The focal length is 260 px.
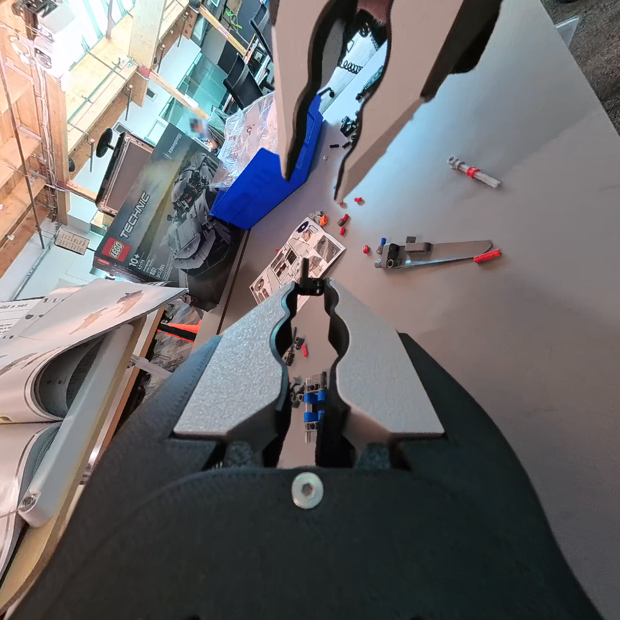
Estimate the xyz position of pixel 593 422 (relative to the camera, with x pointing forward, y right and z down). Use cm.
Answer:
(11.9, 13.0, 5.2)

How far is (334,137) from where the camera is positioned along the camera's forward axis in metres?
0.489

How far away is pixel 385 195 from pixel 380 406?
29.0 centimetres

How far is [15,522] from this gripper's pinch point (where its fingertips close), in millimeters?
318

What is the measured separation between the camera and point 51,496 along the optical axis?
0.231m

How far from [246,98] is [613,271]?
8.470 ft

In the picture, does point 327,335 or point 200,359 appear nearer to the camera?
point 200,359

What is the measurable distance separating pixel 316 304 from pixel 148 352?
195.9 cm

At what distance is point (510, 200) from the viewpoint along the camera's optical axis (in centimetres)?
18.8

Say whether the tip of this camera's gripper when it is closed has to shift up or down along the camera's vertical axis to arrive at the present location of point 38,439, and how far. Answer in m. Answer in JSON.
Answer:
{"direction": "down", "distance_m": 0.136}

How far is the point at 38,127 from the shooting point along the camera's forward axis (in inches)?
181.24

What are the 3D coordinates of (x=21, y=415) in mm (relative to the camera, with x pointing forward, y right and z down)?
(251, -278, 102)

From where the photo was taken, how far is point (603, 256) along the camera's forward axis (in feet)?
0.452

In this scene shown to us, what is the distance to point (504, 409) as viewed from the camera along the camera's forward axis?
0.477ft

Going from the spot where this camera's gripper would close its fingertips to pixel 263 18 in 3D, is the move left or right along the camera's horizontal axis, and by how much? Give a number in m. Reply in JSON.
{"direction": "left", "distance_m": 0.402}

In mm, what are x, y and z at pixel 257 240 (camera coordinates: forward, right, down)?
(612, -123, -164)

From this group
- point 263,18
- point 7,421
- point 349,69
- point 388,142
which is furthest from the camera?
point 263,18

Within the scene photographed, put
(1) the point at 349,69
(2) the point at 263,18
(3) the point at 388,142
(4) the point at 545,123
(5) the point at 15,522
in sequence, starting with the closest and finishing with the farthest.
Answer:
1. (3) the point at 388,142
2. (4) the point at 545,123
3. (5) the point at 15,522
4. (1) the point at 349,69
5. (2) the point at 263,18

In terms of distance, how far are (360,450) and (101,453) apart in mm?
1804

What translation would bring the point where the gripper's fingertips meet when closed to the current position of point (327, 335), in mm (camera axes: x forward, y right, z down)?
(134, 19, 43)

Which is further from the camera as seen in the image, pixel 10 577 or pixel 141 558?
pixel 10 577

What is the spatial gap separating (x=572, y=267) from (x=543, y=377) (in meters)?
0.065

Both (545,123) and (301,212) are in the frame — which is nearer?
(545,123)

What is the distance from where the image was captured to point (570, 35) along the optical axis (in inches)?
40.71

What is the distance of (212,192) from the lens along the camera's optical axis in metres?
0.681

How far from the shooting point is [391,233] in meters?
0.270

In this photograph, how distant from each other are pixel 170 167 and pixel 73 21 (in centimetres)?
460.9
